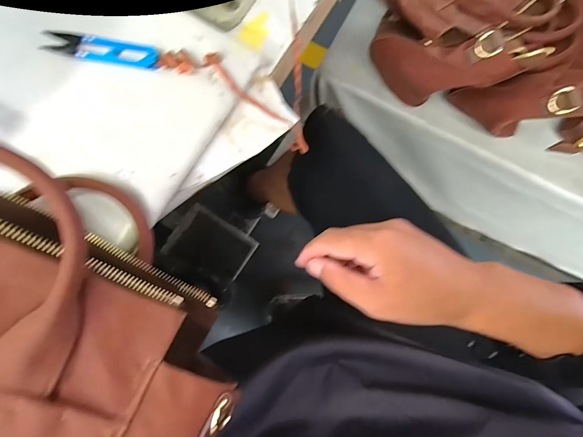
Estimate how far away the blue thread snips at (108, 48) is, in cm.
26.0
